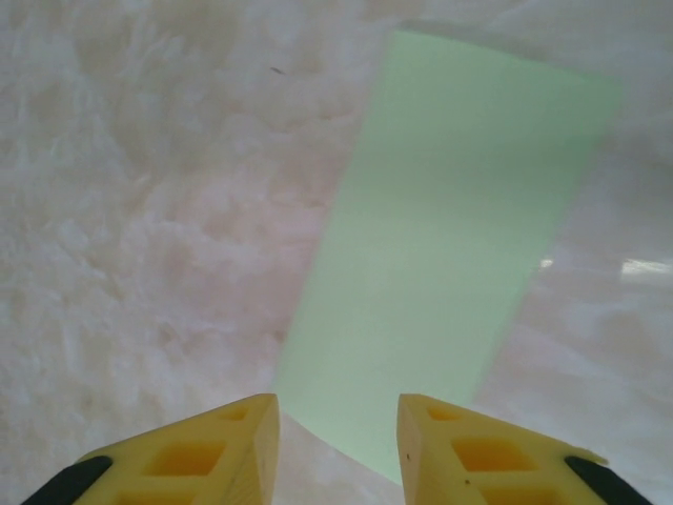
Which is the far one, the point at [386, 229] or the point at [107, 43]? The point at [107, 43] is more distant.
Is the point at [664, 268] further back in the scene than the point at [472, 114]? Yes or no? No.
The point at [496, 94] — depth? Looks like 17.0 cm.
